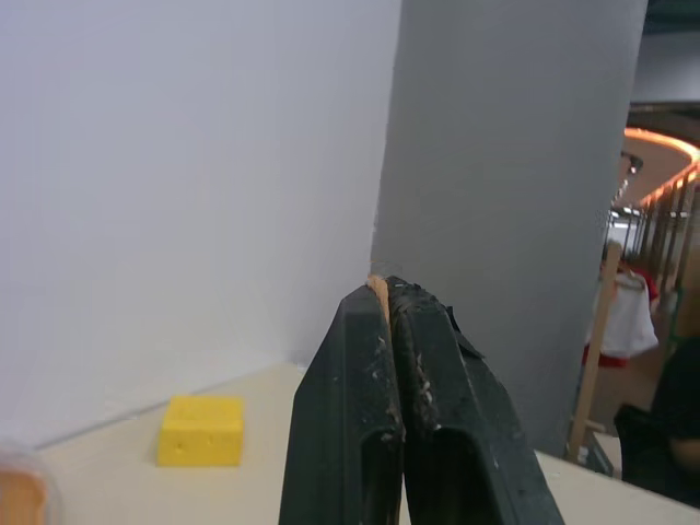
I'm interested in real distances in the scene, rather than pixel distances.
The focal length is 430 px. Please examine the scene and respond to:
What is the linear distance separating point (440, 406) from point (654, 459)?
1.09 m

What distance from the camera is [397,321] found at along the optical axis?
76 mm

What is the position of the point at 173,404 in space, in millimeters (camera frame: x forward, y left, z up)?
(552, 234, -181)

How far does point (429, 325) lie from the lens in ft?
0.24

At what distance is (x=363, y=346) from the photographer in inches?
2.71

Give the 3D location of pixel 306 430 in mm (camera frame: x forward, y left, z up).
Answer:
(61, 7, -24)

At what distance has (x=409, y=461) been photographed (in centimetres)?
6.1

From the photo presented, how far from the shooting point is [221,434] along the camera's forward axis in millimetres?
508

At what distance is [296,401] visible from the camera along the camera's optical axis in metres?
0.07

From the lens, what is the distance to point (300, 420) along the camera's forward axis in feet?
0.21

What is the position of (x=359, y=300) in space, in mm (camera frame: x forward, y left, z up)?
(82, -1, -7)

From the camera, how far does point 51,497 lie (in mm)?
403

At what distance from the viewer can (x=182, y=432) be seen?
19.65 inches
